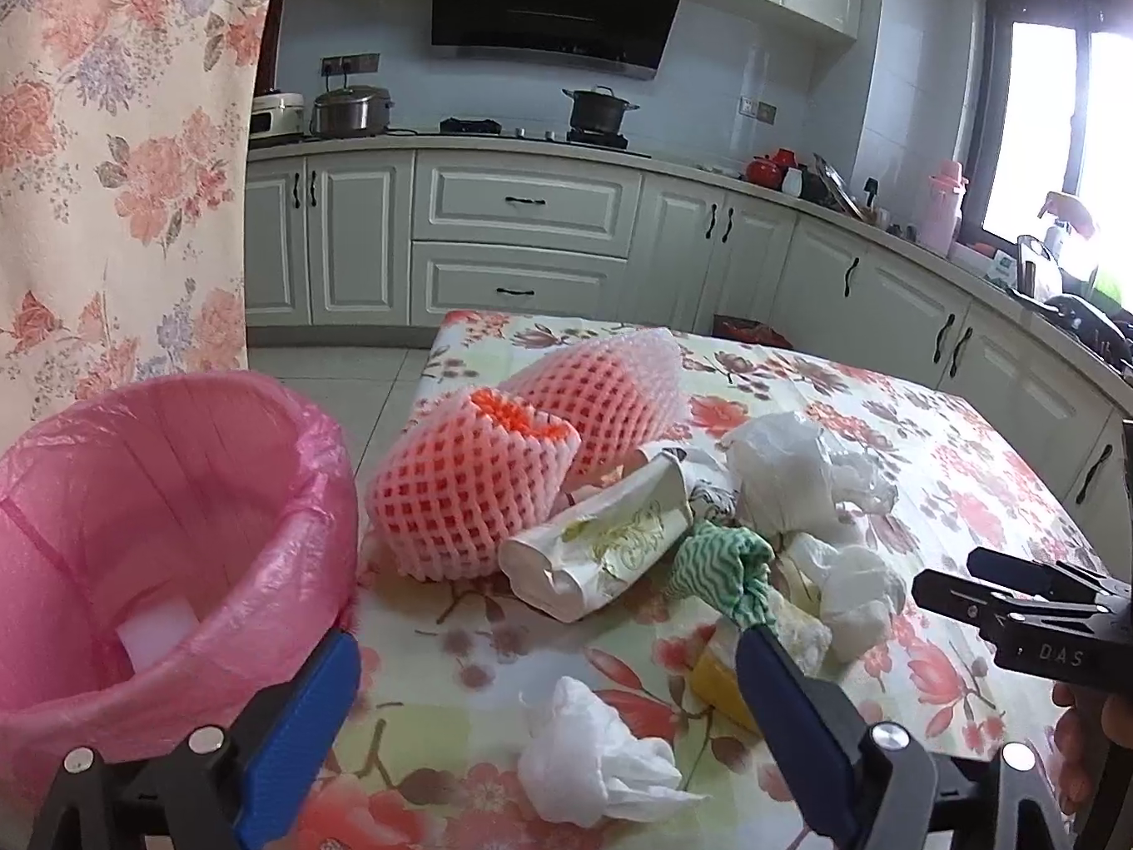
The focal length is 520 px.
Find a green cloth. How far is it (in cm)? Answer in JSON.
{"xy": [719, 566], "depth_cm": 21.2}
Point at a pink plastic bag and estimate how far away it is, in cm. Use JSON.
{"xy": [211, 491], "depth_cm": 29.6}
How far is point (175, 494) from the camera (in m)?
0.286
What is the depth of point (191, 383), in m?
0.250
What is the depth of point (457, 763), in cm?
18.8
